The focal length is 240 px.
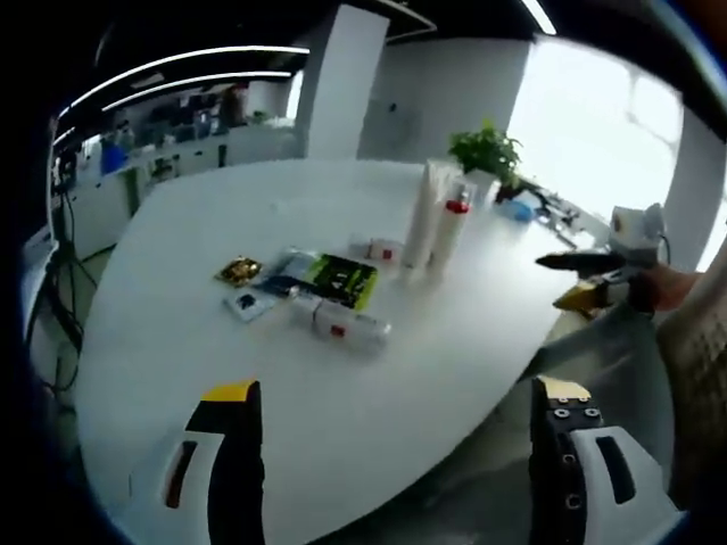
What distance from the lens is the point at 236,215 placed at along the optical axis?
1.589 feet

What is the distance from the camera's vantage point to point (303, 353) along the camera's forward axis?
24.2 cm

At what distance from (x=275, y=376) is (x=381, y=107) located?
3.577 metres

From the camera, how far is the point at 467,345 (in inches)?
10.87

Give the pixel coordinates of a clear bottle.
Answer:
[339, 328]

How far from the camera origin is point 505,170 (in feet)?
2.812

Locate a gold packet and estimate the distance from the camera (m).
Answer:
(238, 271), 0.330 m

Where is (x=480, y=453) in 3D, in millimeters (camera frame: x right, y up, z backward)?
(108, -174, -163)

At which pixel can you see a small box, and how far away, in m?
(378, 250), 0.398 m

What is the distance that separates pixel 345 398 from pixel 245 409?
0.150 meters

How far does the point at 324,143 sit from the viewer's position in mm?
2546

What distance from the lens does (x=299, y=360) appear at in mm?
234

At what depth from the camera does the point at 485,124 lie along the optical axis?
0.867m

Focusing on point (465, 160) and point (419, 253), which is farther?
point (465, 160)

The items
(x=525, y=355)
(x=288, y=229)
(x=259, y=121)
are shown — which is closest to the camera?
(x=525, y=355)

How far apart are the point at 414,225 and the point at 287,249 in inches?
8.45

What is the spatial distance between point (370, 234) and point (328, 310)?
0.252 m

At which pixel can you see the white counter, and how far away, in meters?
[182, 262], 0.329 meters

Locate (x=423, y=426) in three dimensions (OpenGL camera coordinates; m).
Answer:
(0.053, -0.144, -0.188)

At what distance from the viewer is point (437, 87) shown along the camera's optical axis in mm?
2165

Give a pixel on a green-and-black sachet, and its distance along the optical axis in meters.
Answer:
(336, 280), 0.344 meters

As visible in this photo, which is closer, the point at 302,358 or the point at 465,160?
the point at 302,358
